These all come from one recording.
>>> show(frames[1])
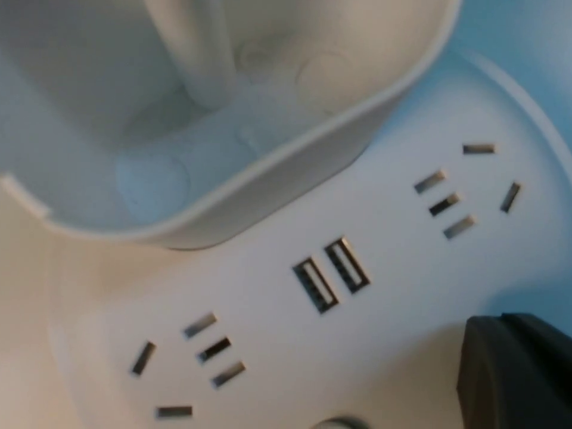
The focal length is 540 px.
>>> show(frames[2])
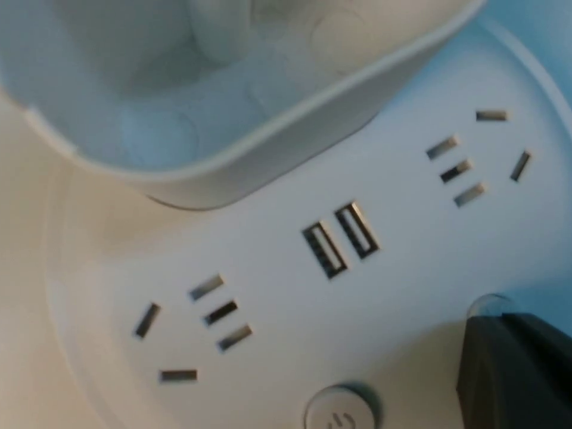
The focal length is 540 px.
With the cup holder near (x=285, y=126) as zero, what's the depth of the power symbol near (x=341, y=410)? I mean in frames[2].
4.2 centimeters.
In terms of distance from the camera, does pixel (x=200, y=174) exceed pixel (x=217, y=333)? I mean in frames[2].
Nope.
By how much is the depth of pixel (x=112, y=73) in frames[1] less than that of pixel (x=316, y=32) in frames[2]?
2.0 centimeters.
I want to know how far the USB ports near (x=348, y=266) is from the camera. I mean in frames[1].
12.3 centimeters.
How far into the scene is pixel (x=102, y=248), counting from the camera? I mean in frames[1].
12.5 centimeters.
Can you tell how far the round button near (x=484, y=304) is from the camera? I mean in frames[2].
12.3 centimeters.
